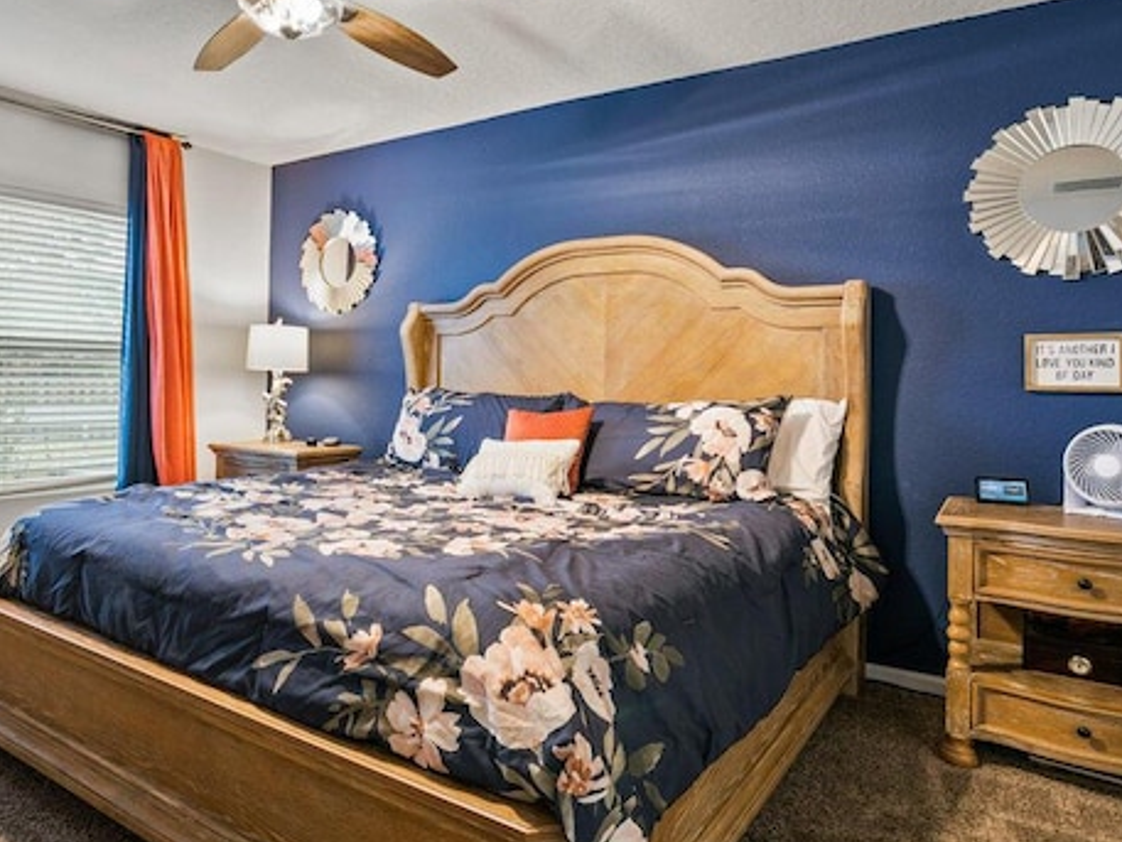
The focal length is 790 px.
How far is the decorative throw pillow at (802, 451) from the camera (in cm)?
281.1
